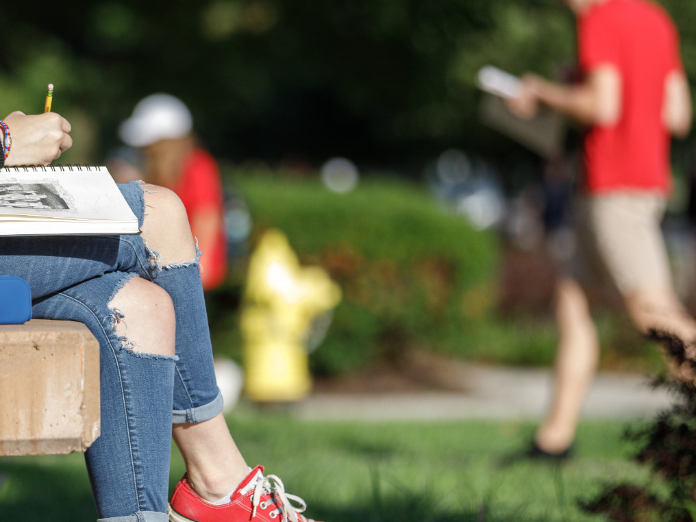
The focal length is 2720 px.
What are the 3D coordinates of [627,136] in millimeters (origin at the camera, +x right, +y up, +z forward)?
(1150, 513, 11289)

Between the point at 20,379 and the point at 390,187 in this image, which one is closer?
the point at 20,379

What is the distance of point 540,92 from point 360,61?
17620mm

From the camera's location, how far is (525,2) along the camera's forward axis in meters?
38.0

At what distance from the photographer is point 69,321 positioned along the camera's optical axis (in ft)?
16.4

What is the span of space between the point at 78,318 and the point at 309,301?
1275cm

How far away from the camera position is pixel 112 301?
5.07 meters

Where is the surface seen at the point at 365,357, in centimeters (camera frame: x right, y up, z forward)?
(13, -74, 2067)

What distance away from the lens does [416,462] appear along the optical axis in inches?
467

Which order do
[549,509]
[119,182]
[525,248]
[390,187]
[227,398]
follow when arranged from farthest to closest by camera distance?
[525,248]
[390,187]
[227,398]
[549,509]
[119,182]

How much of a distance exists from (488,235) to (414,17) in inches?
167

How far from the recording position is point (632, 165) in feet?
36.9

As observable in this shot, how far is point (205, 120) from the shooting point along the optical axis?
152ft

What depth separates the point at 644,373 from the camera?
66.0 feet

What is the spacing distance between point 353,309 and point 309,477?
33.4ft

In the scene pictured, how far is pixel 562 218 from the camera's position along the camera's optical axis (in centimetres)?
4179

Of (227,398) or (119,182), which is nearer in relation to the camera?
(119,182)

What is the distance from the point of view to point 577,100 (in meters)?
11.3

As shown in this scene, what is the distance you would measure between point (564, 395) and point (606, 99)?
4.07 ft

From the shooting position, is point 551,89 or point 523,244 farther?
point 523,244

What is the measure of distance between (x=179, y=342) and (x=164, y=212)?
0.27 metres

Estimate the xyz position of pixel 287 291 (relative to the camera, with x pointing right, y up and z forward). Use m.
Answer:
(-0.39, -0.20, 17.66)

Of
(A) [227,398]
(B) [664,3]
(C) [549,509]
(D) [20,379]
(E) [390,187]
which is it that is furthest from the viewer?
(B) [664,3]
